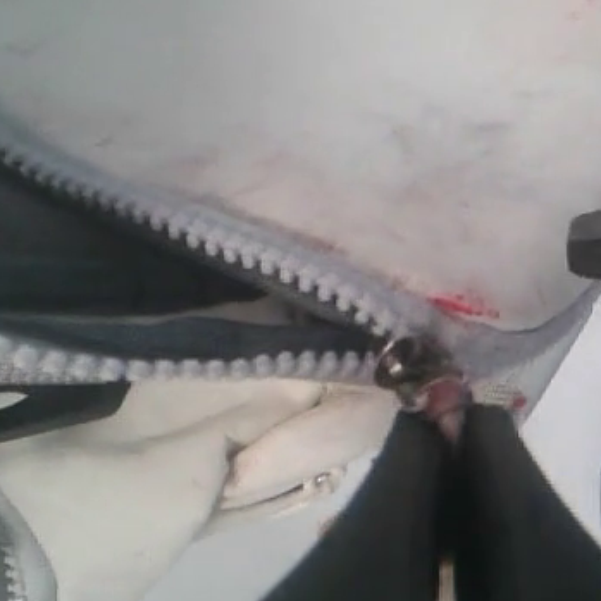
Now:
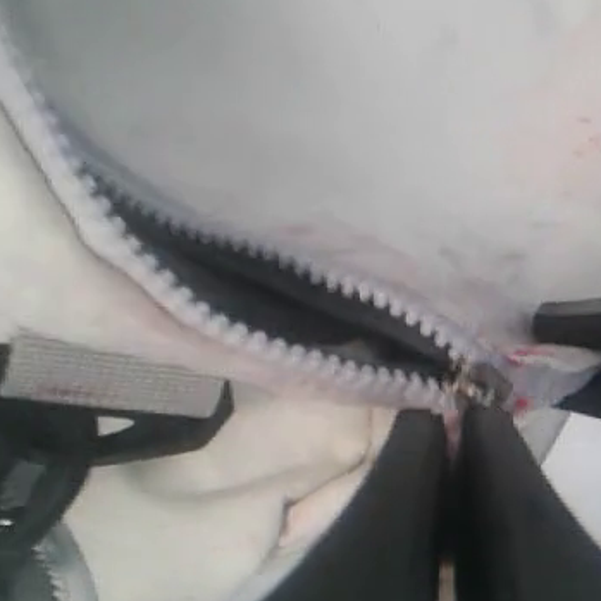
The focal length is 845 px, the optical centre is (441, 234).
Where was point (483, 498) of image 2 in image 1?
on the gripper
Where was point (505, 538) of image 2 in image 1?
on the gripper
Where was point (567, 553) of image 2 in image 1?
on the gripper
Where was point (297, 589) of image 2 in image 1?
on the gripper
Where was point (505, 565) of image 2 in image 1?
on the gripper
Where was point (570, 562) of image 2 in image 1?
on the gripper
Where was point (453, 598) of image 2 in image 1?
on the gripper
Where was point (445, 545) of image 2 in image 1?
on the gripper
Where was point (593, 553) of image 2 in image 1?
on the gripper
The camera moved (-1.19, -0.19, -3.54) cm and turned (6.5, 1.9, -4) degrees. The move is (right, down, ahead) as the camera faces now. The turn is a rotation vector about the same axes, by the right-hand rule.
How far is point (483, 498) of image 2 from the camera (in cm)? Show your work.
In image 1: it moves with the camera, so can't triangulate
Depth: about 9.1 cm
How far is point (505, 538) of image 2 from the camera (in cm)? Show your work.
In image 1: it moves with the camera, so can't triangulate
Depth: about 8.3 cm
